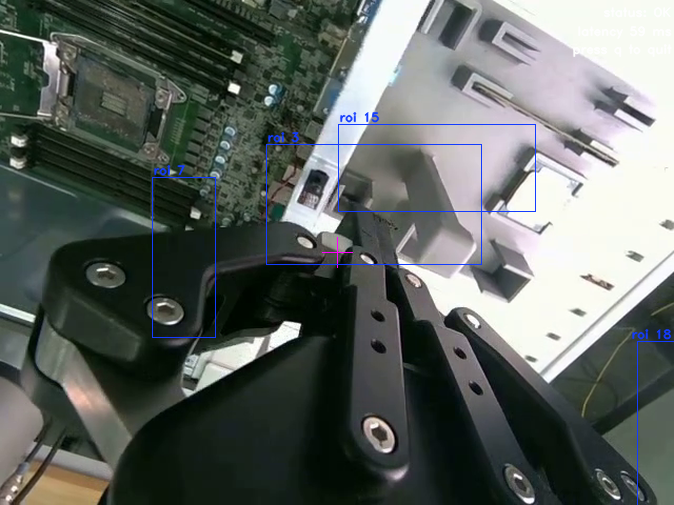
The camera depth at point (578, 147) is 0.328 m.
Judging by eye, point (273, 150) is 0.343 m from the camera.
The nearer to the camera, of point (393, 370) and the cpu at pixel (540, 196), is point (393, 370).
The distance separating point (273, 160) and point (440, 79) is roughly 0.148 m.
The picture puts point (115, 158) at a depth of 0.349 m.
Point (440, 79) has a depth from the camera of 0.321 m.
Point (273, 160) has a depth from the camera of 0.348 m.
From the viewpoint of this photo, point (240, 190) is 0.364 m away.
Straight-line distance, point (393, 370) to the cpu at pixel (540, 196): 0.327 m.
